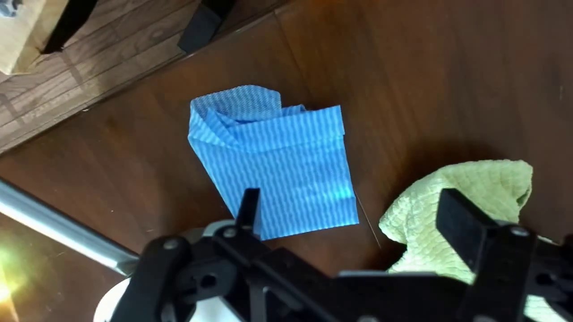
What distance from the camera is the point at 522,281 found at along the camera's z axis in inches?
3.34

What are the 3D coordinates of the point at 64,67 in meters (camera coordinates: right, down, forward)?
(-0.771, -0.330, 1.129)

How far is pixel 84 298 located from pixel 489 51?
53.9cm

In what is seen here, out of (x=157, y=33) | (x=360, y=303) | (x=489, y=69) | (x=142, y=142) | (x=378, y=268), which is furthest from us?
(x=157, y=33)

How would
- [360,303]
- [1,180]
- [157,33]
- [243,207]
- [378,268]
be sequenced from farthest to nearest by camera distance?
[157,33], [378,268], [1,180], [243,207], [360,303]

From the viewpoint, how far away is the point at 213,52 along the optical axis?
1.030ft

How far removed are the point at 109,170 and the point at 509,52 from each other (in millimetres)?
422

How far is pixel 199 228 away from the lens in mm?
374

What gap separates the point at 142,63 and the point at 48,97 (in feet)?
1.237

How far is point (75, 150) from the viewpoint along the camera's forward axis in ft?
1.165

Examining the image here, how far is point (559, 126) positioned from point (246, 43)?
321 mm

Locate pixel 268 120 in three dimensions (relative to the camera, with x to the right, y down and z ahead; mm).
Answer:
(-19, -41, 315)

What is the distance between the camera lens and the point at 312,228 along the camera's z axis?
1.157ft

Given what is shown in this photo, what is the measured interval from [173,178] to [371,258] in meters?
0.245

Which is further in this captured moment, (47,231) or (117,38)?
(117,38)

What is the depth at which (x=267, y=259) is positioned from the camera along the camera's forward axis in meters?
0.093

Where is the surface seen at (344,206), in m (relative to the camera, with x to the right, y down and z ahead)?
(0.057, 0.045, 0.343)

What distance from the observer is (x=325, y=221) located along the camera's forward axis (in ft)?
1.146

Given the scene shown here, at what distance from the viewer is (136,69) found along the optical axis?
1124 millimetres

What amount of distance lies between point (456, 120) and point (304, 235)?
0.659 ft

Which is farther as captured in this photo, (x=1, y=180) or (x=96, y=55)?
(x=96, y=55)

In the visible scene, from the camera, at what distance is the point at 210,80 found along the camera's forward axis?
32.2cm

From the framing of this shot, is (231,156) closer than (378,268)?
Yes
